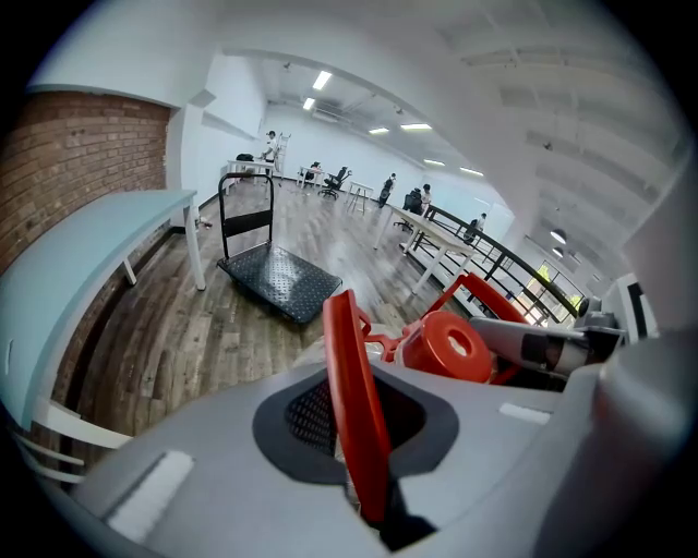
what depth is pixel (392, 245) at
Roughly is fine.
Its depth is about 10 feet.
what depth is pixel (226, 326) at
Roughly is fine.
Its depth is about 3 feet.
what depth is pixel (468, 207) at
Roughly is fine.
Its depth is about 17 feet.
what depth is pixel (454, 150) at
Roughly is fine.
Its depth is about 16 feet.
